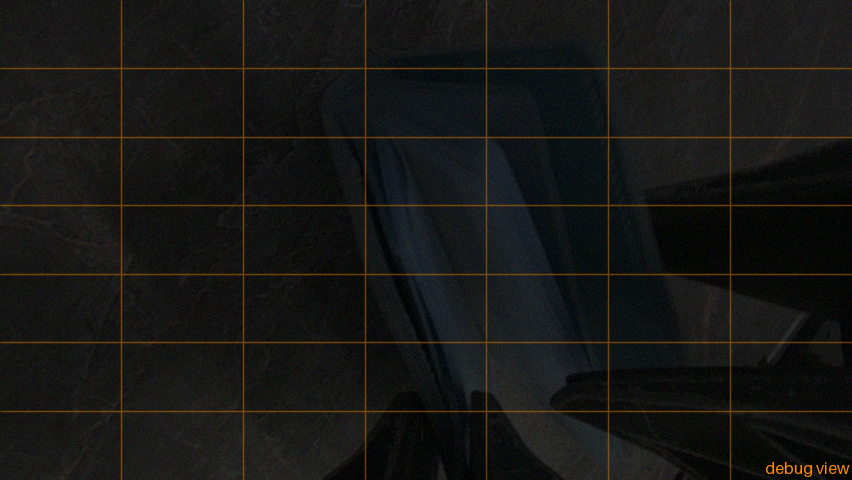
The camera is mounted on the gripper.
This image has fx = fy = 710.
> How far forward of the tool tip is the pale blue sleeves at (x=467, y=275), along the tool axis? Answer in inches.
The gripper's remaining advance to be level with the pale blue sleeves at (x=467, y=275) is 0.8 inches.
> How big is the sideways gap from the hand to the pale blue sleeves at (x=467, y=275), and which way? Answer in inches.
Relative to the jaws, the side-to-side position of the pale blue sleeves at (x=467, y=275) is 0.2 inches right.
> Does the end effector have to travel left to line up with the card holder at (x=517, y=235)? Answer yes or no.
No
